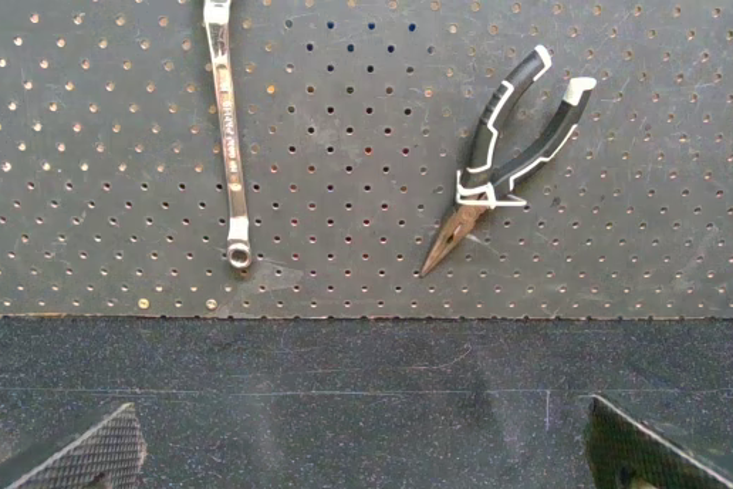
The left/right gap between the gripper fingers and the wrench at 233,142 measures 9.4 cm left.
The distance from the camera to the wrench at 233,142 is 30.4 cm.
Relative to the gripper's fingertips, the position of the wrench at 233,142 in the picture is higher.
